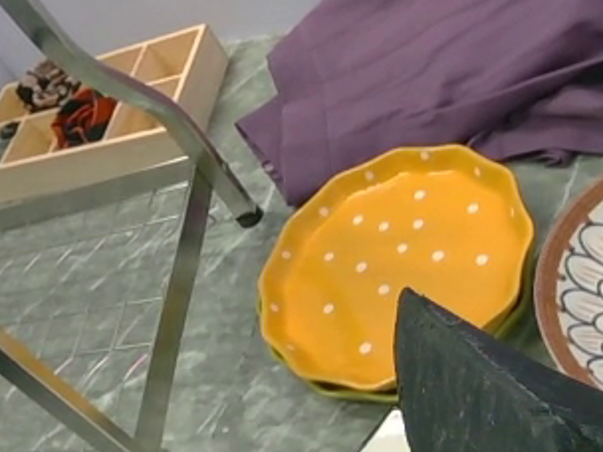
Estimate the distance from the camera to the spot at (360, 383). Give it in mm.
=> roughly 498 millimetres
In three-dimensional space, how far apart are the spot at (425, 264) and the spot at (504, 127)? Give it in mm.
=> roughly 135 millimetres
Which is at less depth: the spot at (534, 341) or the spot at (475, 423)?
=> the spot at (475, 423)
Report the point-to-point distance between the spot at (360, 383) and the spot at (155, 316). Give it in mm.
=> roughly 223 millimetres
